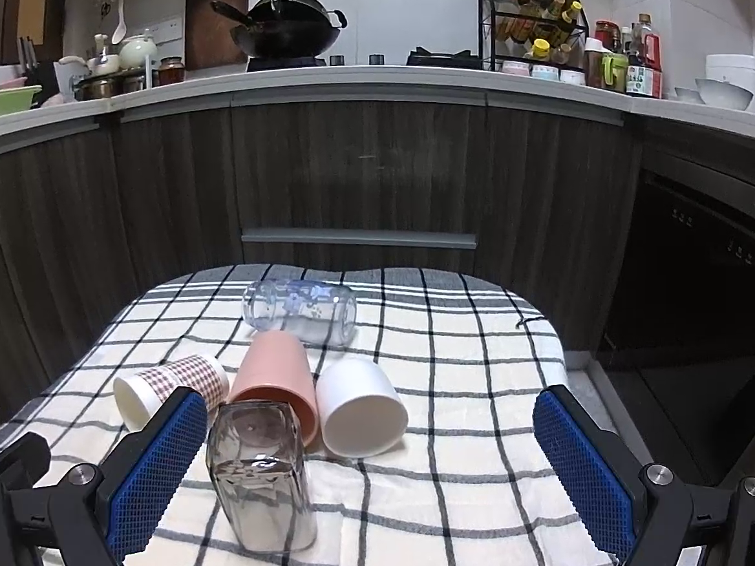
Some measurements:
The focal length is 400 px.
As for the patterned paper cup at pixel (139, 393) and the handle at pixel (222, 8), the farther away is the handle.
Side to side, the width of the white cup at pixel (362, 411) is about 61 mm.
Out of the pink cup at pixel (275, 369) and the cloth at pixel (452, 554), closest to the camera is the cloth.
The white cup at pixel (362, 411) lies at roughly 283 mm from the camera.
